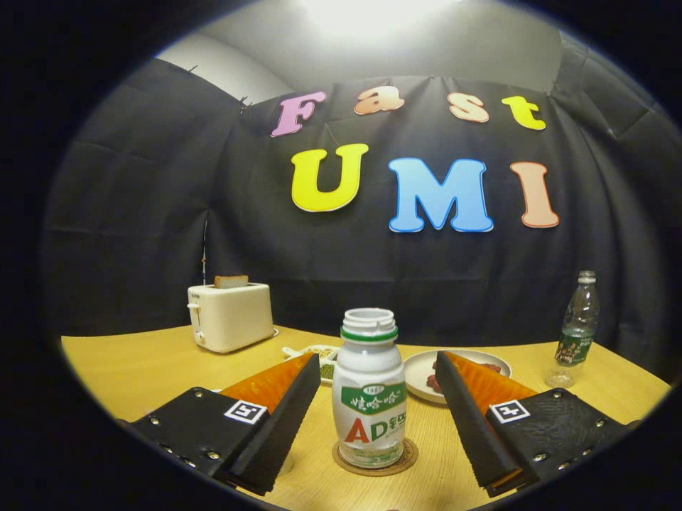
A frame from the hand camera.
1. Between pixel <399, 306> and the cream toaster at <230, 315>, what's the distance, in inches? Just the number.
18.7
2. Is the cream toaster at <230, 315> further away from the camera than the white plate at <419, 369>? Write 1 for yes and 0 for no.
1
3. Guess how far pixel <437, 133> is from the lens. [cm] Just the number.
67.8
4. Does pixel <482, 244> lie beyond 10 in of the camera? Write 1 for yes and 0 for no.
1
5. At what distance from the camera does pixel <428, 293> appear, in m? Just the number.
0.645
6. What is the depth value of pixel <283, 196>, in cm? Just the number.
86.7
